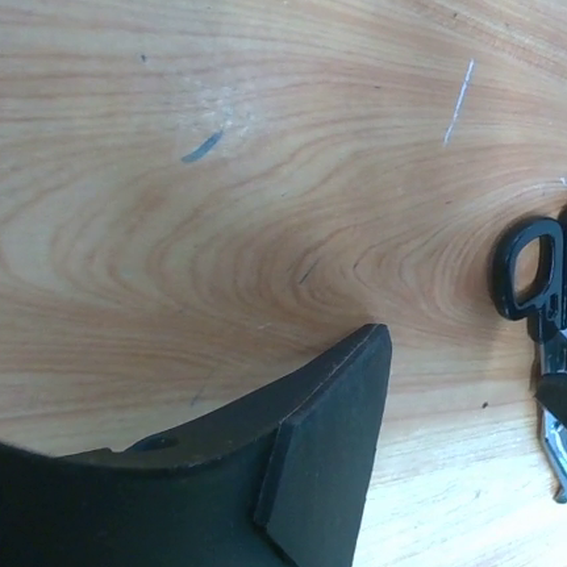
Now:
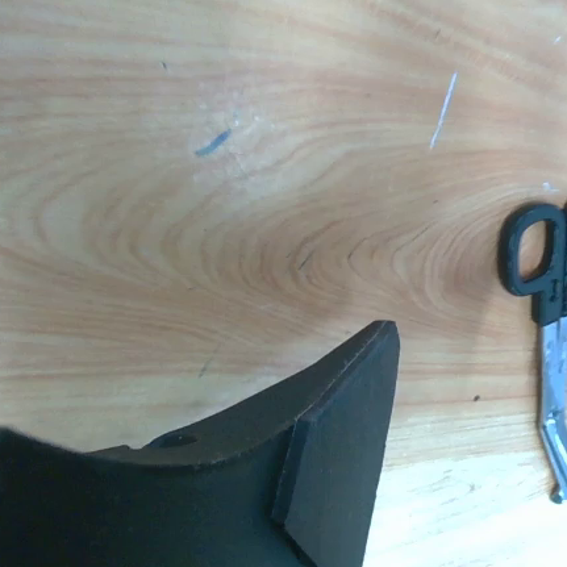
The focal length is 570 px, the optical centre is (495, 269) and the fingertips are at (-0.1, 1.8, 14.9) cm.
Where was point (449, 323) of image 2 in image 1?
[459, 330]
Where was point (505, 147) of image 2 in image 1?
[522, 141]
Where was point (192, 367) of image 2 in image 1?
[183, 396]
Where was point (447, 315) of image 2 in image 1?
[457, 322]
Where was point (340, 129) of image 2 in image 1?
[345, 127]
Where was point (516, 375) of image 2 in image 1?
[524, 379]
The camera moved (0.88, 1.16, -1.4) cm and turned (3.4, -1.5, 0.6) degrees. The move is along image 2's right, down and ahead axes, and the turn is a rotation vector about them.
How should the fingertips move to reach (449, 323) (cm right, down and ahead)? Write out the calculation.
Match in image 1: (459, 330)
Lens distortion: small
Corrected for the turn = (459, 330) rotated by (-3.4, 1.5, -0.6) degrees = (475, 365)
Disparity in y = 365 - 323 = 42 px
Pixels from centre = 365 - 269 = 96 px
Depth = (focal length * move down - pixels from centre * move ahead) / disparity = (570 * 1.16 - 96 * (-1.4)) / 42 = (661.2 - (-134.4)) / 42 = 795.6 / 42 = 18.9 cm
Right of the camera = (x - centre x) * depth / focal length = (449 - 495) * 18.9 / 570 = -1.5 cm
Down from the camera = (y - centre y) * depth / focal length = (323 - 269) * 18.9 / 570 = 1.8 cm
From the fingertips = (right, down, depth) - fingertips = (-1.5, 1.8, 18.9) - (-0.1, 1.8, 14.9) = (-1.4, 0.0, 4.0) cm
Is that point where the fingertips would close? no
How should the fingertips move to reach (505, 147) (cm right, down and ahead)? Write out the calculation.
Match in image 1: (522, 141)
Lens distortion: small
Corrected for the turn = (522, 141) rotated by (-3.4, 1.5, -0.6) degrees = (535, 176)
Disparity in x = 535 - 505 = 30 px
Pixels from centre = 535 - 495 = 40 px
Depth = (focal length * move right - pixels from centre * move ahead) / disparity = (570 * 0.88 - 40 * (-1.4)) / 30 = (501.6 - (-56)) / 30 = 557.6 / 30 = 18.6 cm
Right of the camera = (x - centre x) * depth / focal length = (505 - 495) * 18.6 / 570 = 0.3 cm
Down from the camera = (y - centre y) * depth / focal length = (147 - 269) * 18.6 / 570 = -4.0 cm
From the fingertips = (right, down, depth) - fingertips = (0.3, -4.0, 18.6) - (-0.1, 1.8, 14.9) = (0.4, -5.8, 3.7) cm
Is that point where the fingertips would close? no
